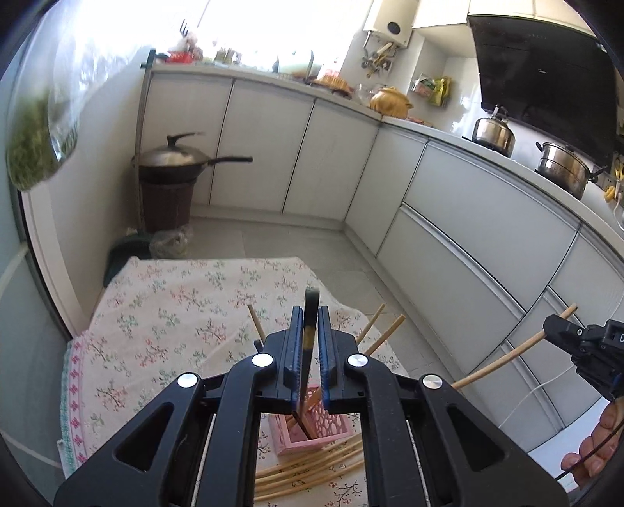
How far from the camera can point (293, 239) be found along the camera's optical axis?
4.258 feet

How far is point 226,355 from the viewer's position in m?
0.351

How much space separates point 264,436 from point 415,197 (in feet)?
3.300

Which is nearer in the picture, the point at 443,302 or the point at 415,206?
the point at 443,302

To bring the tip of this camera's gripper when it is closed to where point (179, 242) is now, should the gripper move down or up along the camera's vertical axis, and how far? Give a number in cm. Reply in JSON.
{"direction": "up", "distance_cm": 7.7}

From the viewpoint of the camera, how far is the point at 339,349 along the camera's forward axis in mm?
91

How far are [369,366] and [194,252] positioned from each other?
102.0cm

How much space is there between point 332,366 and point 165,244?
801mm

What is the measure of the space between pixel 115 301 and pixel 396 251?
1.060 m

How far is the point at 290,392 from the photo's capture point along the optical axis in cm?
6.9

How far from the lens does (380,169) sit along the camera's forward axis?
117.0 centimetres

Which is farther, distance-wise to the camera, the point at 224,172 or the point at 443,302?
the point at 224,172

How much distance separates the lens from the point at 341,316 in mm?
515

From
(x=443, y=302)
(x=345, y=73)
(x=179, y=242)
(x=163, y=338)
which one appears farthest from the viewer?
(x=345, y=73)

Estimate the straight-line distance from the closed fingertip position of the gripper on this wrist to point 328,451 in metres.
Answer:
0.277

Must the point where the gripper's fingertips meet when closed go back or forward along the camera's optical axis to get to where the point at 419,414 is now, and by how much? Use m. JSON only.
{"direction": "back", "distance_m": 0.072}

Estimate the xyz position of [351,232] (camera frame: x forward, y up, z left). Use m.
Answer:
(1.438, 0.138, -0.236)

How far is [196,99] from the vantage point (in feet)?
2.643

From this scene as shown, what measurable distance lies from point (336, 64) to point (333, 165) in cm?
90.3

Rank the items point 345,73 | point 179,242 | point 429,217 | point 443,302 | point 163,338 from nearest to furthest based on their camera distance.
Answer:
point 163,338 → point 179,242 → point 443,302 → point 429,217 → point 345,73

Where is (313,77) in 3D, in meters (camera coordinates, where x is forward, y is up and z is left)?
(1.226, 1.128, -0.008)

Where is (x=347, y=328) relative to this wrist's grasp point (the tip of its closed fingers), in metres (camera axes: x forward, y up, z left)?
(0.363, -0.121, -0.075)

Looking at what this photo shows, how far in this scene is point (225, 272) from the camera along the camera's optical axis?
1.653ft

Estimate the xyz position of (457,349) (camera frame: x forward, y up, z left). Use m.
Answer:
(0.716, -0.345, -0.531)

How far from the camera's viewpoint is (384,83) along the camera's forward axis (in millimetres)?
1459

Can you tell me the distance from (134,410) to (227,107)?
1112 mm

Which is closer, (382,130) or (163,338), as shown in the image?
(163,338)
